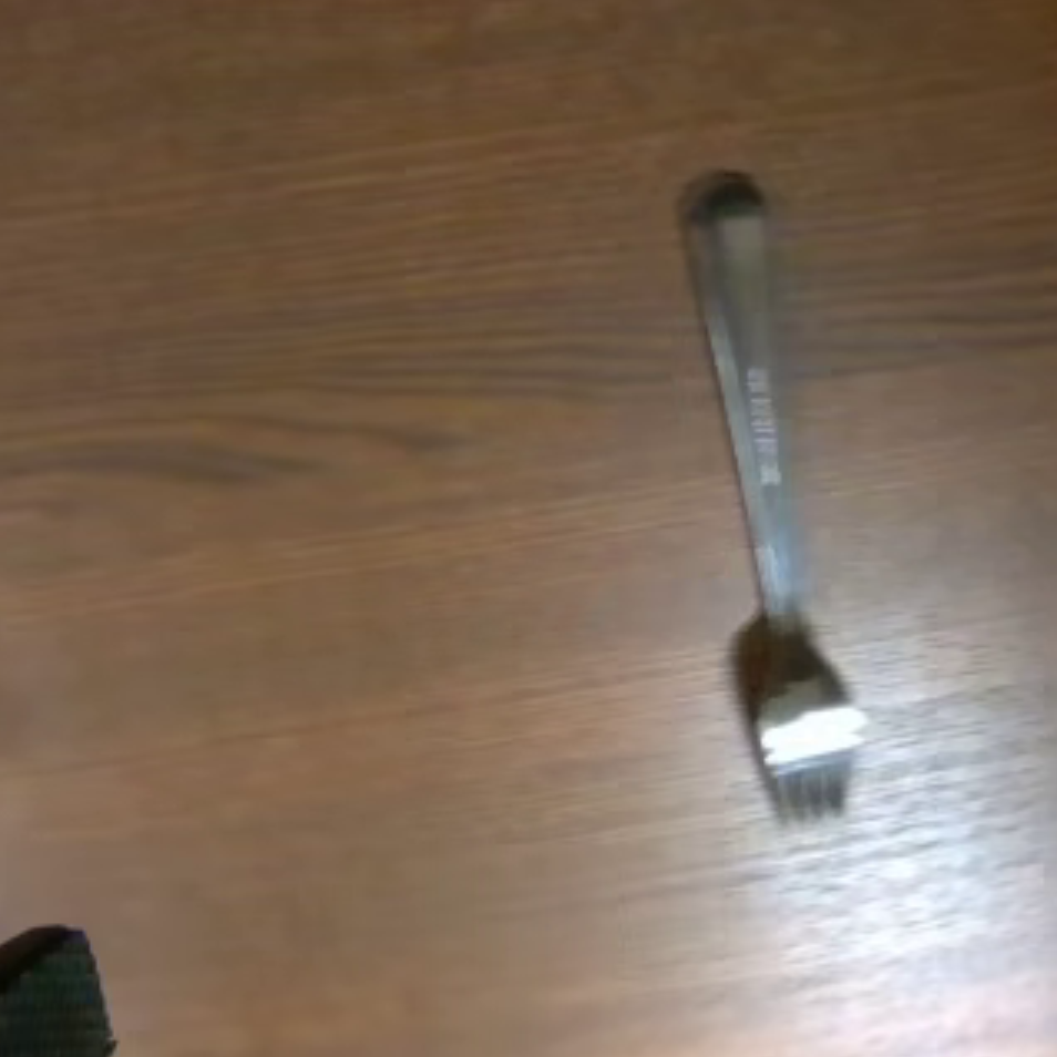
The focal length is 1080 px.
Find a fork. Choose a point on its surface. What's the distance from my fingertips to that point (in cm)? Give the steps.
Where the fingertips would meet: pixel (606, 983), depth ~ 9.5 cm
Fork: pixel (806, 719), depth ~ 31.4 cm
Forward = object depth - fingertip depth = 31.4 - 9.5 = 21.9 cm
Right of the fingertips ~ 5.8 cm
Down from the fingertips ~ 0.3 cm
Straight-line distance = sqrt(forward**2 + right**2 + down**2) = sqrt(21.9**2 + 5.8**2 + 0.3**2) = 22.7 cm
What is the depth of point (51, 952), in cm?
8.7
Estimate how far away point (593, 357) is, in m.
0.273
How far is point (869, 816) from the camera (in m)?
0.333
